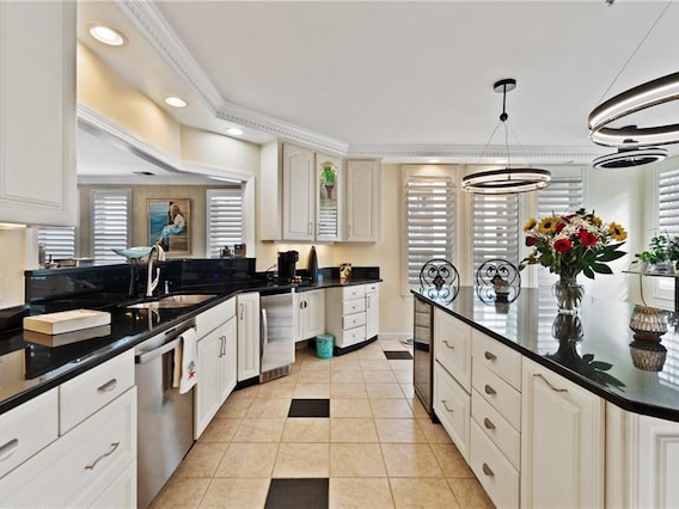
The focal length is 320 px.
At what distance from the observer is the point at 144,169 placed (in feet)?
9.34

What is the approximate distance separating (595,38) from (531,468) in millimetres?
2599

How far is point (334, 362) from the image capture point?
3.71m

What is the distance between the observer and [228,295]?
8.42ft

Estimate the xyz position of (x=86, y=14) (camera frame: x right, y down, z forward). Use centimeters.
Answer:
(-134, -127, 167)

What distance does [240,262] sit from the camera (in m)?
3.51

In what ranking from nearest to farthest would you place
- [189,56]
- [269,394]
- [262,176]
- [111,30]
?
[111,30], [189,56], [269,394], [262,176]

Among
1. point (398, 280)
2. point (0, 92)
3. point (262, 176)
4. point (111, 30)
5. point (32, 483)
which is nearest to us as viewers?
point (32, 483)

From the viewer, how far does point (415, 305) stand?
276 centimetres

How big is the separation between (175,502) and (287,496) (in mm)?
570

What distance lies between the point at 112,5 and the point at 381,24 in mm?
1474

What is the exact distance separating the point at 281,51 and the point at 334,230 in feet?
7.68

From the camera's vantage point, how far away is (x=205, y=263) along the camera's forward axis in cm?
320

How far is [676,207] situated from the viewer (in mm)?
4257

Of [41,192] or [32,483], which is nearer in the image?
[32,483]

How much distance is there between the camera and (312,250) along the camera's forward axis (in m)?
4.20

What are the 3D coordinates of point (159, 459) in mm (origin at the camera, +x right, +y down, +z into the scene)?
(-882, 1006, 1548)

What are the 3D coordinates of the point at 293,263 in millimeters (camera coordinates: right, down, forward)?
(-553, 109, 3783)

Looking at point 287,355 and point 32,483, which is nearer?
point 32,483

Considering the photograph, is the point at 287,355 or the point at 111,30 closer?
the point at 111,30

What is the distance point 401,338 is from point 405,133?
2.90m

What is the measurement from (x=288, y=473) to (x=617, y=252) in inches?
82.9

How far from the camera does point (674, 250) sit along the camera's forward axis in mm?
3825
